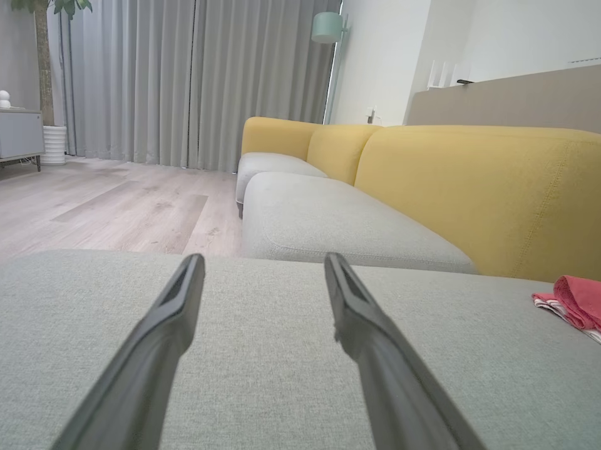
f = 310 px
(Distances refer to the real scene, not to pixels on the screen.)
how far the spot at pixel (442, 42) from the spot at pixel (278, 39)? ~6.7 feet
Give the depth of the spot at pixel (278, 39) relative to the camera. ~10.8 feet
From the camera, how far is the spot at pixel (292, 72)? ~11.2 feet
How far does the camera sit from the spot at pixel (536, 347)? ~1.2 feet
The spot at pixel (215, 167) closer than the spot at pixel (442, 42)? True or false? false
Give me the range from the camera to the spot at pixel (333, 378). ~0.9 feet
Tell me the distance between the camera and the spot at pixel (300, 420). ~0.7 feet
